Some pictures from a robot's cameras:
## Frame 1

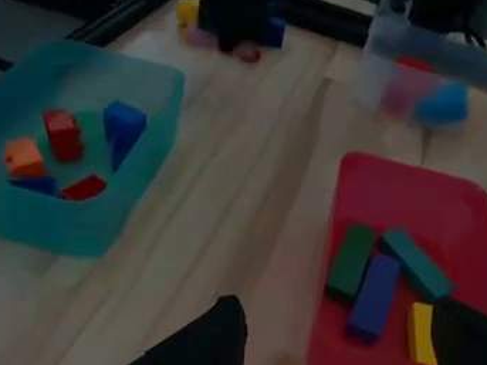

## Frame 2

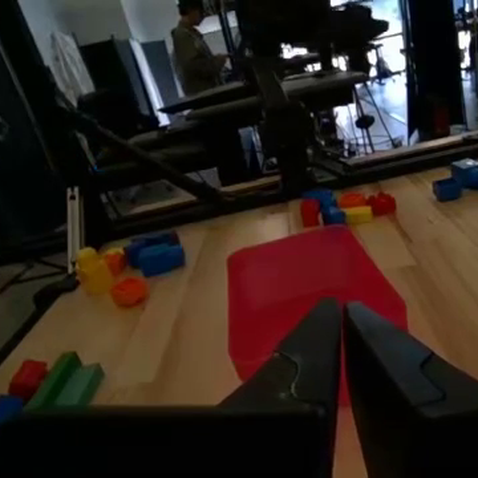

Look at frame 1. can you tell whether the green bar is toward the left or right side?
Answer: Right.
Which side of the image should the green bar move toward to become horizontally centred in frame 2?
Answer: Right.
